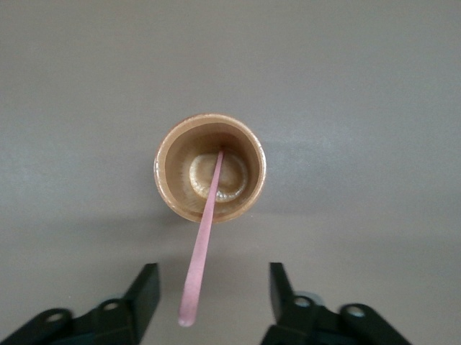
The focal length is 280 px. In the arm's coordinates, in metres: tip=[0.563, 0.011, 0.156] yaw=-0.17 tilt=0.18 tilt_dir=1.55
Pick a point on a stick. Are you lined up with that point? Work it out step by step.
Stick: pixel (202, 240)
Going straight down, the gripper lands at: (213, 274)
Offset right in the picture: about -0.006 m
Offset up in the picture: about 0.023 m
Picture right, in the arm's axes = (cos(yaw), sin(yaw)) = (cos(-0.17), sin(-0.17)) = (0.986, -0.169)
Picture up, in the arm's axes = (-sin(yaw), cos(yaw)) = (0.169, 0.986)
Move = offset right * picture right + offset up * picture up = -0.006 * (0.986, -0.169) + 0.023 * (0.169, 0.986) = (-0.002, 0.024) m
Target = tip + move = (0.563, 0.011) + (-0.002, 0.024) = (0.561, 0.035) m
Length of the move = sqrt((-0.002)^2 + 0.024^2) = 0.024 m
Lined up (within 0.02 m)? 0.024 >= 0.02, so no
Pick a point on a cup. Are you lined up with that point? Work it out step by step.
Cup: pixel (255, 188)
Going straight down, the gripper lands at: (213, 274)
Offset right in the picture: about 0.027 m
Offset up in the picture: about 0.051 m
Picture right, in the arm's axes = (cos(yaw), sin(yaw)) = (cos(-0.17), sin(-0.17)) = (0.986, -0.169)
Picture up, in the arm's axes = (-sin(yaw), cos(yaw)) = (0.169, 0.986)
Move = offset right * picture right + offset up * picture up = 0.027 * (0.986, -0.169) + 0.051 * (0.169, 0.986) = (0.035, 0.046) m
Target = tip + move = (0.563, 0.011) + (0.035, 0.046) = (0.598, 0.057) m
Length of the move = sqrt(0.035^2 + 0.046^2) = 0.058 m
Lined up (within 0.02 m)? 0.058 >= 0.02, so no
